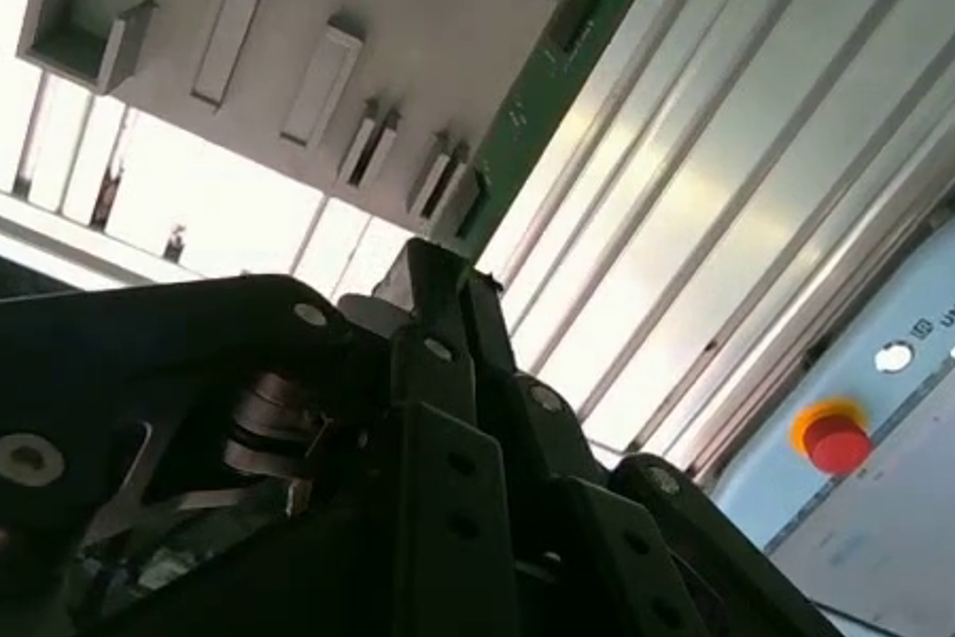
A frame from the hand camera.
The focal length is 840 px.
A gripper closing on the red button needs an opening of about 30 millimetres.
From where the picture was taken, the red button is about 410 millimetres away.
